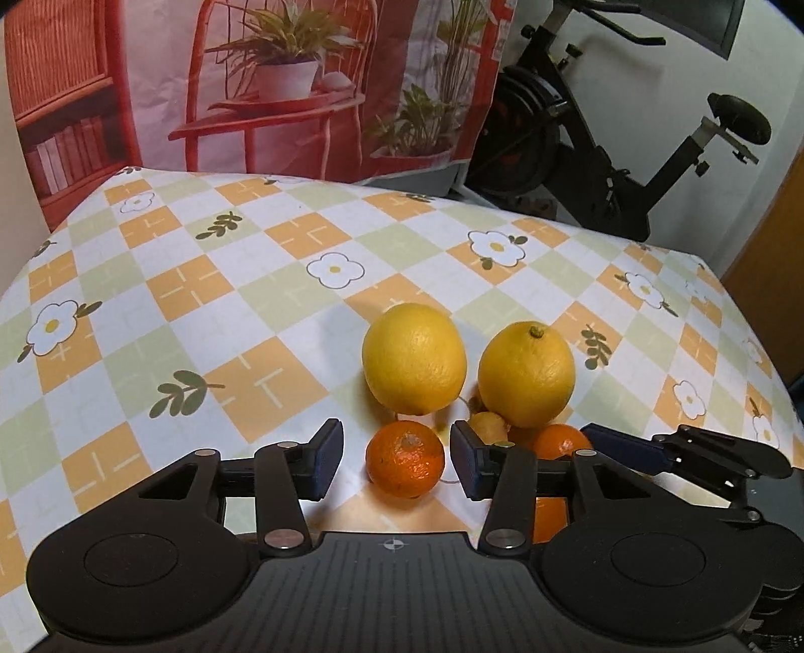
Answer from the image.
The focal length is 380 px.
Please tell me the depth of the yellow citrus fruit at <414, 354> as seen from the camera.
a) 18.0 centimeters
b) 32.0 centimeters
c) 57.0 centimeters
a)
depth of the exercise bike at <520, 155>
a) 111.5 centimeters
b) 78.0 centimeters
a)
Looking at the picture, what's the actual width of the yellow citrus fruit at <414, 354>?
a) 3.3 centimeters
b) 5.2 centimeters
b)
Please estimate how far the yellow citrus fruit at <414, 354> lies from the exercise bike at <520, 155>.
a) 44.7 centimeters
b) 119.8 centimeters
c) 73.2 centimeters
b)
